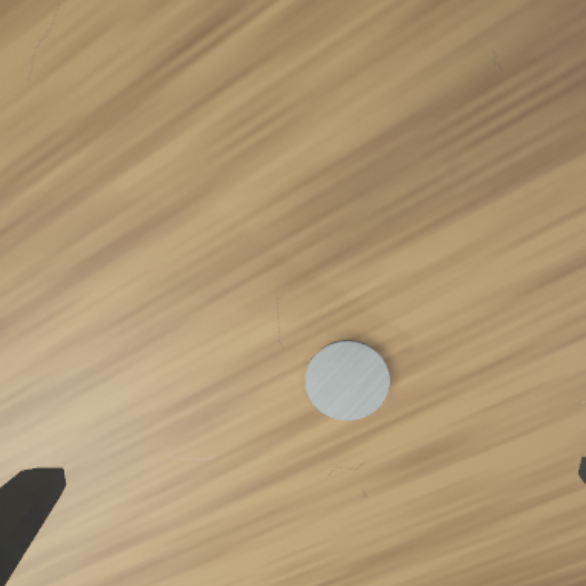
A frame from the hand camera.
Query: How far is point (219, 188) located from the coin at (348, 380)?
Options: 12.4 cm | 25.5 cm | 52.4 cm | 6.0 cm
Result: 6.0 cm
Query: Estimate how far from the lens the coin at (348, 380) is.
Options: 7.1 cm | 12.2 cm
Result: 12.2 cm
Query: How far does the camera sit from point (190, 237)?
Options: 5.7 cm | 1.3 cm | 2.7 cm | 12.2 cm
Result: 12.2 cm
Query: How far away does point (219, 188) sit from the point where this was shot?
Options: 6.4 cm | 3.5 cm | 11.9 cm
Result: 11.9 cm
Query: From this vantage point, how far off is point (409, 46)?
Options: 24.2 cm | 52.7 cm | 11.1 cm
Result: 11.1 cm
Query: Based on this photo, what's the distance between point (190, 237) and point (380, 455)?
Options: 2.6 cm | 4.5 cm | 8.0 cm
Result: 8.0 cm
